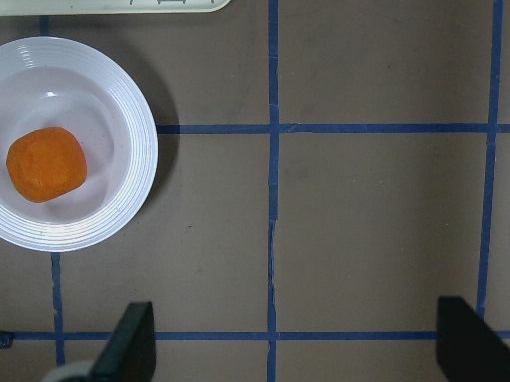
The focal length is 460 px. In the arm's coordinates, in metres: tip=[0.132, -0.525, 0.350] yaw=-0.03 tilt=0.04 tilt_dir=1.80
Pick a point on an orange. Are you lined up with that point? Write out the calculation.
Orange: pixel (46, 159)
Going straight down, the gripper lands at: (273, 177)
Offset right in the picture ≈ -0.214 m
Offset up in the picture ≈ 0.030 m
Picture right, in the arm's axes = (cos(yaw), sin(yaw)) = (cos(-0.03), sin(-0.03)) = (1.000, -0.030)
Picture up, in the arm's axes = (-sin(yaw), cos(yaw)) = (0.030, 1.000)
Move = offset right * picture right + offset up * picture up = -0.214 * (1.000, -0.030) + 0.030 * (0.030, 1.000) = (-0.213, 0.036) m
Goal = tip + move = (0.132, -0.525) + (-0.213, 0.036) = (-0.081, -0.489) m
Length of the move = sqrt((-0.213)^2 + 0.036^2) = 0.216 m
Lined up (within 0.02 m)? 0.216 >= 0.02, so no
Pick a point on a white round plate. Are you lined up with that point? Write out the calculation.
White round plate: pixel (37, 82)
Going straight down, the gripper lands at: (273, 177)
Offset right in the picture ≈ -0.243 m
Offset up in the picture ≈ 0.105 m
Picture right, in the arm's axes = (cos(yaw), sin(yaw)) = (cos(-0.03), sin(-0.03)) = (1.000, -0.030)
Picture up, in the arm's axes = (-sin(yaw), cos(yaw)) = (0.030, 1.000)
Move = offset right * picture right + offset up * picture up = -0.243 * (1.000, -0.030) + 0.105 * (0.030, 1.000) = (-0.240, 0.112) m
Goal = tip + move = (0.132, -0.525) + (-0.240, 0.112) = (-0.108, -0.413) m
Length of the move = sqrt((-0.240)^2 + 0.112^2) = 0.265 m
Lined up (within 0.02 m)? 0.265 >= 0.02, so no
